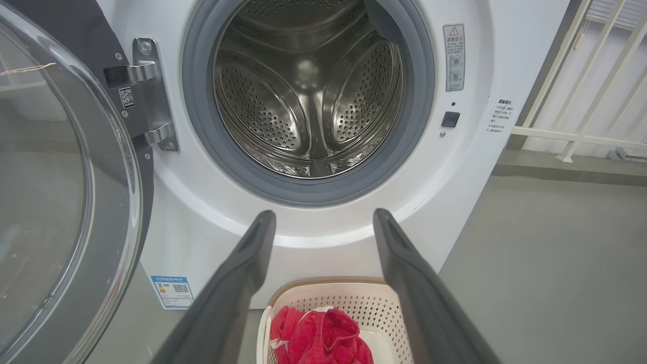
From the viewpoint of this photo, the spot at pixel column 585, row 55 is 111 cm away.
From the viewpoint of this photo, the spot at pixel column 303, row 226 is 48 cm away.
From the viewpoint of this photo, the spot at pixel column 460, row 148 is 38 cm away.
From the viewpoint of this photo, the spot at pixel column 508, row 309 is 67 cm away.
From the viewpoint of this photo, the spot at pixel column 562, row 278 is 80 cm away.
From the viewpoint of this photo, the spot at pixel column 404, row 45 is 32 cm away.
